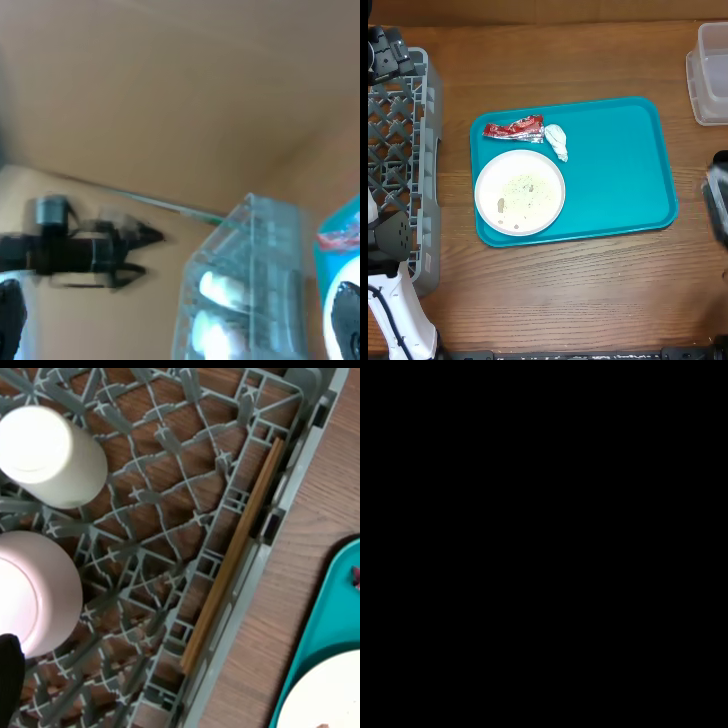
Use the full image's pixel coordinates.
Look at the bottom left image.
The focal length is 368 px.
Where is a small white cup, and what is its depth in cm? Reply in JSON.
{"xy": [50, 457], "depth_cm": 26.2}
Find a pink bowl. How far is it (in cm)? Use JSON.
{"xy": [9, 606], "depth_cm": 29.1}
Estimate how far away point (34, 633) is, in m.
0.294
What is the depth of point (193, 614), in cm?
36.8
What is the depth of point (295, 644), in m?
0.379
